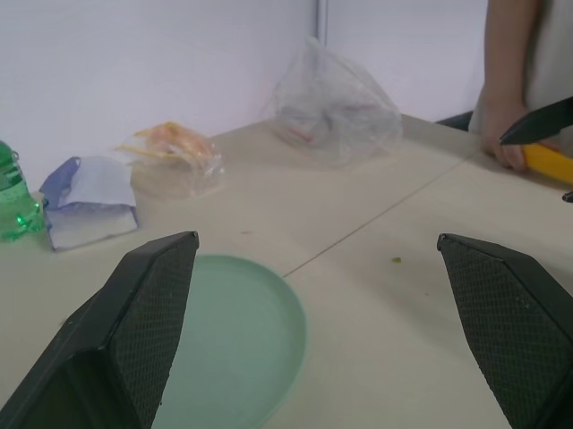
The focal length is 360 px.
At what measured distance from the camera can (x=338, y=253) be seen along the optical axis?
0.41 metres

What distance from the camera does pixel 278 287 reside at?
0.35 metres

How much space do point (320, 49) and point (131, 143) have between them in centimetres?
32.7

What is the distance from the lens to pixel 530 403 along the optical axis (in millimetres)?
65

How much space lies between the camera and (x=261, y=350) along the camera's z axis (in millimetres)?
292

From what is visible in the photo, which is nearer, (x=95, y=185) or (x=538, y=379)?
(x=538, y=379)

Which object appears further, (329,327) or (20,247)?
(20,247)

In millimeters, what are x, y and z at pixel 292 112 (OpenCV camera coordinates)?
(10, -188, 638)

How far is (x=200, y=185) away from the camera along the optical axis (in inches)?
21.14

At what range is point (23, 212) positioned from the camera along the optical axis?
1.450ft

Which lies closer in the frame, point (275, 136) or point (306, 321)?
point (306, 321)

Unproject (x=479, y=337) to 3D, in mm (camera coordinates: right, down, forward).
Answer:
(46, 29, 84)

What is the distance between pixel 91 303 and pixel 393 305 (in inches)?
12.24

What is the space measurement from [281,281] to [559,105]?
27.6cm

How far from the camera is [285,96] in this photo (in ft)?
2.04

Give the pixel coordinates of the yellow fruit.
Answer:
[550,162]

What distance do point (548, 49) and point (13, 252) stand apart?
33.03 inches

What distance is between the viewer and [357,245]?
16.47 inches
